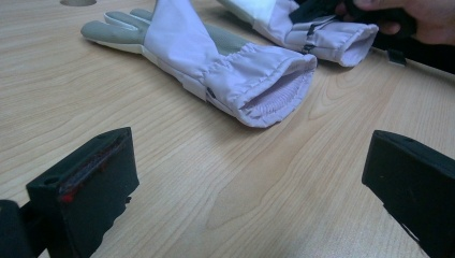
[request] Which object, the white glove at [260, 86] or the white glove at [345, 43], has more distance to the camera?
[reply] the white glove at [345, 43]
